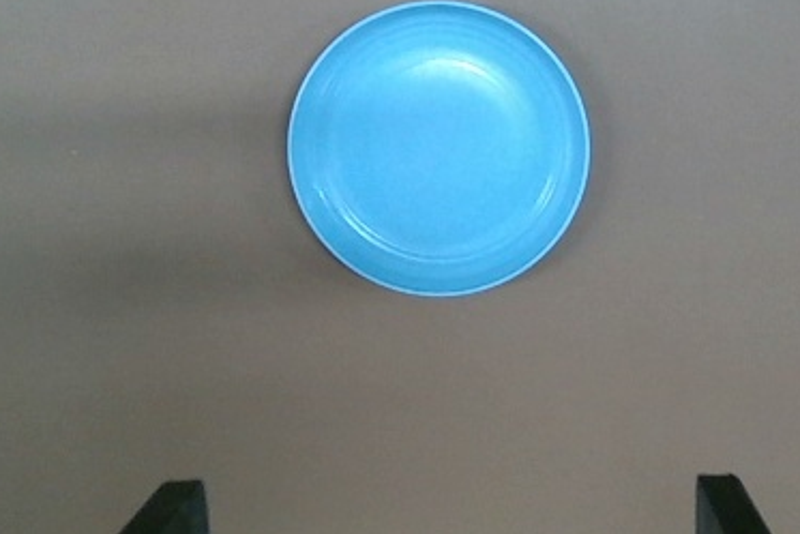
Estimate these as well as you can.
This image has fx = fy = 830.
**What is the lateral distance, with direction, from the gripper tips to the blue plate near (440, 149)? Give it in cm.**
3.1 cm left

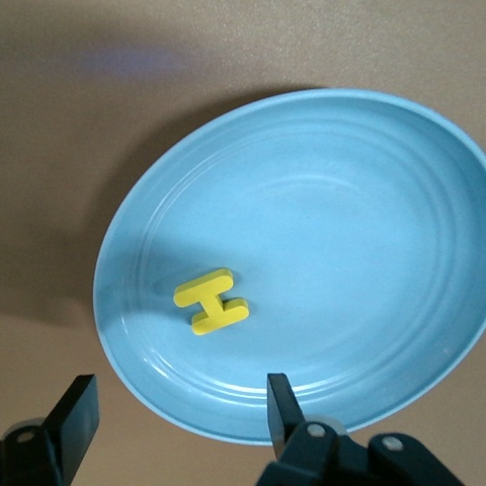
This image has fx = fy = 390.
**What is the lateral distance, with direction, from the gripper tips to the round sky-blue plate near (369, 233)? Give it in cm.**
9.1 cm right

